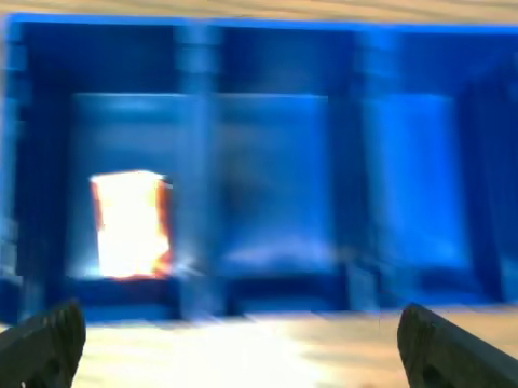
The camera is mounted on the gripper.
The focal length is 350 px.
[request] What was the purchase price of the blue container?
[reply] The price cannot be determined from the photo.
[request] Would the binned orange pack at (128, 227) go between two walls 0.8in apart? (Y/N)
[reply] N
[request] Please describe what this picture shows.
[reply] A blurry view from above shows a blue container with three compartments on a light wooden surface, with a bright white and orange-red item in the left compartment and two dark gripper fingers at the bottom corners.
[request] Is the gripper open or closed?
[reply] It is open.
